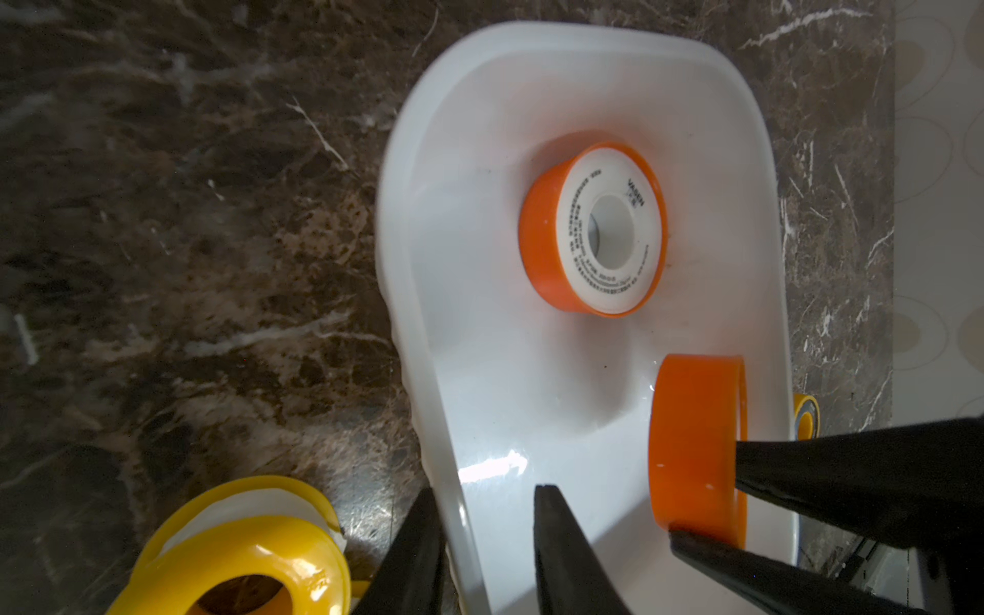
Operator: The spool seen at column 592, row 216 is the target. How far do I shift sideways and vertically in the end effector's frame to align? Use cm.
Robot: right: 4.7cm / up: 5.2cm
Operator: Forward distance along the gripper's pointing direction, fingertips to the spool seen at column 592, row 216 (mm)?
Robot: ~95mm
